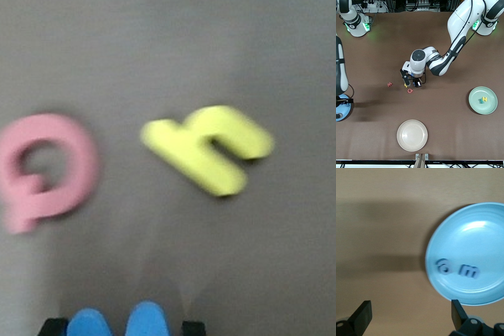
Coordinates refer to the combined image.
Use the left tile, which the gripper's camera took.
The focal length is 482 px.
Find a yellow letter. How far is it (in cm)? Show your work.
Pixel: (207, 148)
Edge pixels: (182, 172), (231, 107)
Size in the image = √((231 − 182)² + (172 − 107)²) = 81 px
Physical size ≈ 2.6 cm
Depth = focal length × physical size ÷ size in the image = 482 × 2.6 ÷ 81 = 15.5 cm
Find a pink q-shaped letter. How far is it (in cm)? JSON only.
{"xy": [42, 170], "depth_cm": 16.0}
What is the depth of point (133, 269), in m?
0.159
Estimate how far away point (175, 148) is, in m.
0.151
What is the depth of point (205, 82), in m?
0.158
